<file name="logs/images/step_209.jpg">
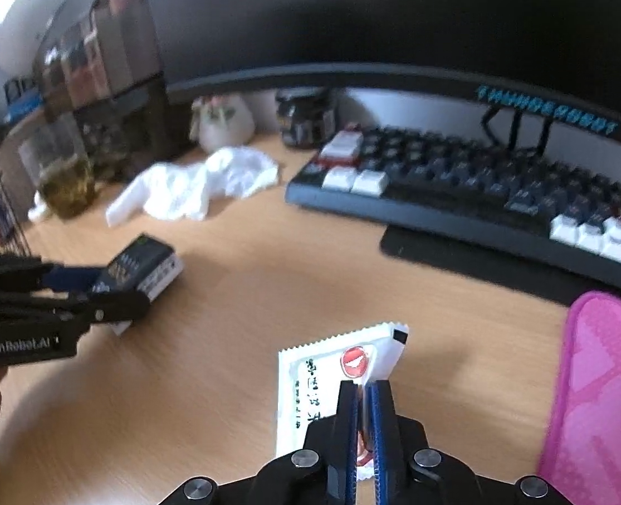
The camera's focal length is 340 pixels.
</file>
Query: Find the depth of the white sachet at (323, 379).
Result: The depth is 13.1 cm.
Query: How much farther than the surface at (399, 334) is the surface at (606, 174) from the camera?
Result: 9.6 cm farther.
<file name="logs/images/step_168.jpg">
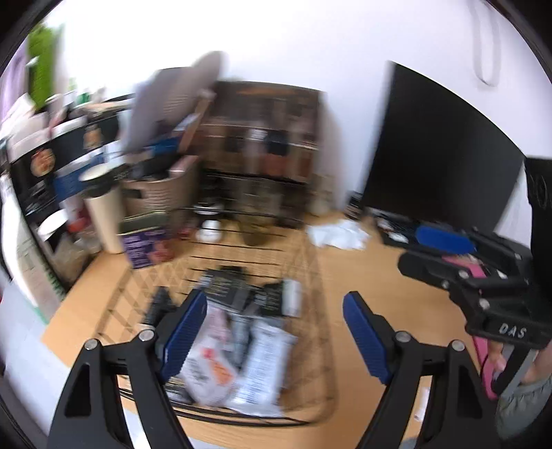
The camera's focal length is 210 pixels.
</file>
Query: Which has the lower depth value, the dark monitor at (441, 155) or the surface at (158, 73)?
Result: The surface at (158, 73) sits closer.
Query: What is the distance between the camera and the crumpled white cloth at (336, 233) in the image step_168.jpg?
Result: The crumpled white cloth at (336, 233) in the image step_168.jpg sits about 46.0 cm away.
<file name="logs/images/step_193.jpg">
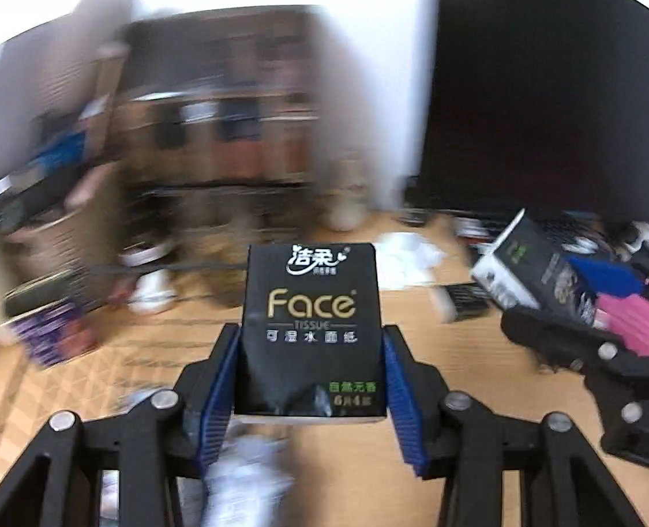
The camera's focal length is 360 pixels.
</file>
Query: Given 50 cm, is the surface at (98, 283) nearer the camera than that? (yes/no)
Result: Yes.
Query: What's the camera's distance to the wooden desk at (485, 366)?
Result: Depth: 33.9 cm.
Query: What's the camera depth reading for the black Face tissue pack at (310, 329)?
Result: That's 11.0 cm.
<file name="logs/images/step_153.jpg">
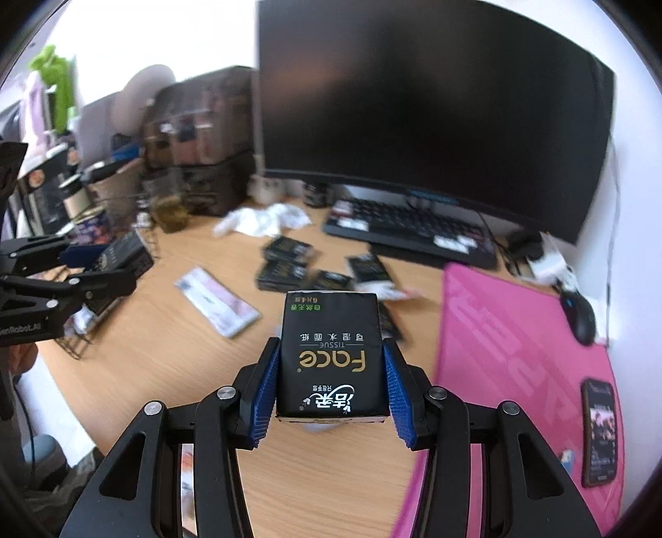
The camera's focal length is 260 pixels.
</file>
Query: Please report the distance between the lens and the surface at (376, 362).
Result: Close to 10.1 cm.
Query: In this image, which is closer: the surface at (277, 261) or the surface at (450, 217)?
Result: The surface at (277, 261) is closer.
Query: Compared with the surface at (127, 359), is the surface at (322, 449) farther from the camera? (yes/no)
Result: No.
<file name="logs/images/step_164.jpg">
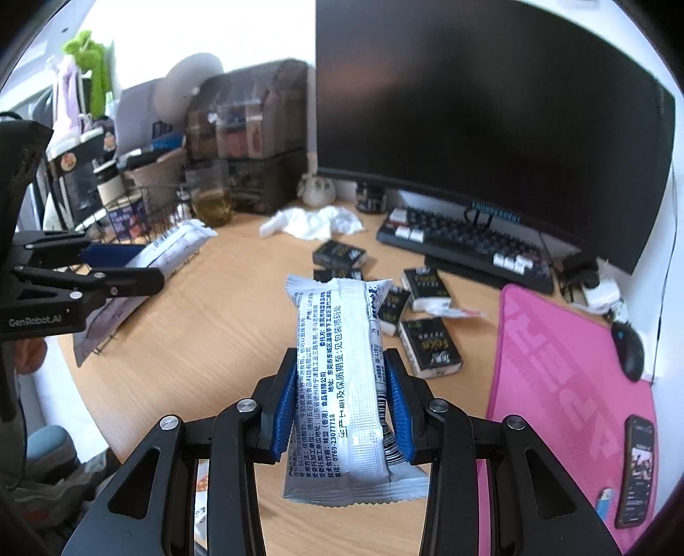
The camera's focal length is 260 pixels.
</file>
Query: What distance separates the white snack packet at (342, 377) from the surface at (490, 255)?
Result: Just about 36.0 cm.
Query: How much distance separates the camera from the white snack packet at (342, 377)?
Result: I'd estimate 9.6 cm.
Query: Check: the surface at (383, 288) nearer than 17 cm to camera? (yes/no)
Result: Yes.
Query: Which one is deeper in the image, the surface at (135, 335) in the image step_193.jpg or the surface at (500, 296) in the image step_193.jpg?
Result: Probably the surface at (135, 335) in the image step_193.jpg.
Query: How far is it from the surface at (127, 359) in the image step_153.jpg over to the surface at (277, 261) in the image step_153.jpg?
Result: roughly 24.1 cm
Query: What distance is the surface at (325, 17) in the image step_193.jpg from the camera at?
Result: Approximately 39.0 cm.
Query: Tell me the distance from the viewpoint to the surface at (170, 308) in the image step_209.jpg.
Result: About 20.6 cm.
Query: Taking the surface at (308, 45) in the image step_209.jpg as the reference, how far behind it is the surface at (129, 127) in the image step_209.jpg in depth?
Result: Around 16.5 cm, I think.
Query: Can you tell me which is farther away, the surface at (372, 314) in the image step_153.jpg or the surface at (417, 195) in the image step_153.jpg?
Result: The surface at (417, 195) in the image step_153.jpg is farther.
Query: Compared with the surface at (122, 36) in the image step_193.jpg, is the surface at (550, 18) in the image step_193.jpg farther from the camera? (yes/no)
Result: No.
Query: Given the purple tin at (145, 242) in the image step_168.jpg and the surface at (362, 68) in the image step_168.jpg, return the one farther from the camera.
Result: Looks like the surface at (362, 68) in the image step_168.jpg.
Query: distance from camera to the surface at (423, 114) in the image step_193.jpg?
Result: It's about 33.0 cm away.
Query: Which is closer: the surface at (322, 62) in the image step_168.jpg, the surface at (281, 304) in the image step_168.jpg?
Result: Pretty sure it's the surface at (281, 304) in the image step_168.jpg.
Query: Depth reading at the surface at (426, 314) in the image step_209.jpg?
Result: Looks like 17.0 cm.
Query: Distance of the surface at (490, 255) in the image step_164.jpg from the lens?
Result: Roughly 36.0 cm from the viewpoint.
